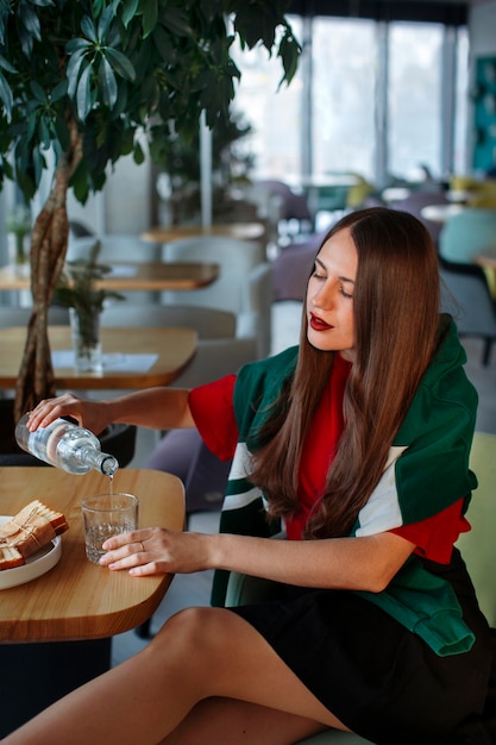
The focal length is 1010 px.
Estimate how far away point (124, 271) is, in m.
5.078
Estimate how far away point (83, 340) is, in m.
2.881
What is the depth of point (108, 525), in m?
1.498
